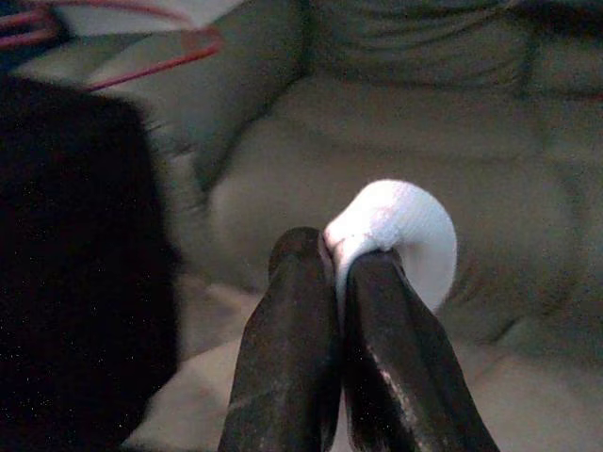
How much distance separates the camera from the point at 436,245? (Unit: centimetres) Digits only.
9.4

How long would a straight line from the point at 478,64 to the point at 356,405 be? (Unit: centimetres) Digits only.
93.4

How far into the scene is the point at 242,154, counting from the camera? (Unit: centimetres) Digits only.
62.9

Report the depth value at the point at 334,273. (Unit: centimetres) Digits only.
7.7

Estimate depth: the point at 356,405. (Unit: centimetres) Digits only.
6.5

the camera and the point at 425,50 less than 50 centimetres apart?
No

